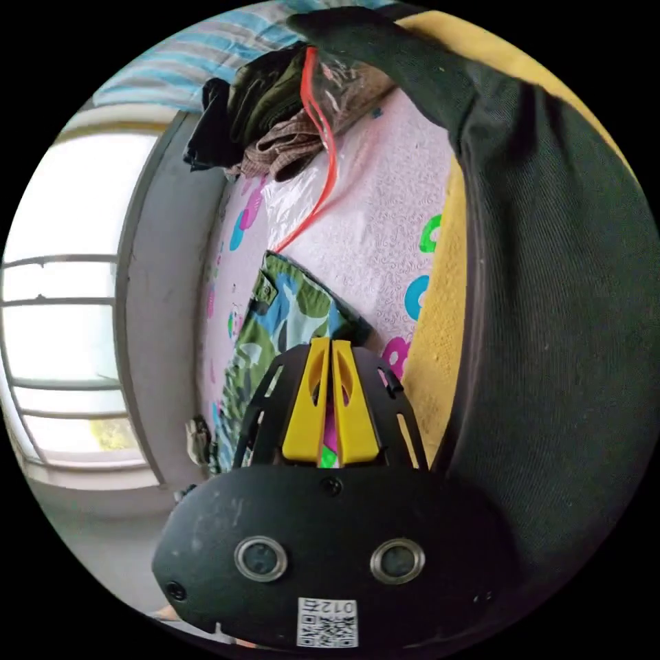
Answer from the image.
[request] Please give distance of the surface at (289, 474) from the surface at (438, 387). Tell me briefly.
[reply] 5.4 inches
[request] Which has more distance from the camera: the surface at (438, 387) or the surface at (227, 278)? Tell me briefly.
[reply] the surface at (227, 278)
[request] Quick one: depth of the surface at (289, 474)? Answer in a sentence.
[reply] I'd estimate 1.8 inches.
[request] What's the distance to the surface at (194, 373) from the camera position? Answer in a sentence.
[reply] It's about 43.6 inches away.
